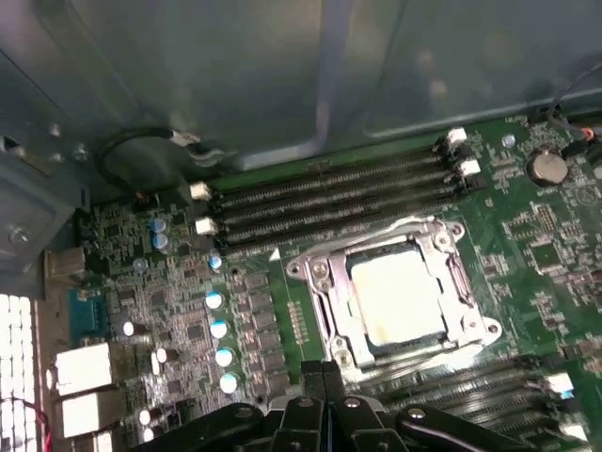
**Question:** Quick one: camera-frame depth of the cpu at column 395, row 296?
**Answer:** That's 19.2 cm.

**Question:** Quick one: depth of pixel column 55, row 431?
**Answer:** That's 15.3 cm.

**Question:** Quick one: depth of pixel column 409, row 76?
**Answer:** That's 17.4 cm.

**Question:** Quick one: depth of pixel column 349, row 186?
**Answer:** That's 21.6 cm.

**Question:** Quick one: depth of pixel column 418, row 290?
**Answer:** That's 19.4 cm.

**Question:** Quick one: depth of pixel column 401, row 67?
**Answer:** That's 16.6 cm.

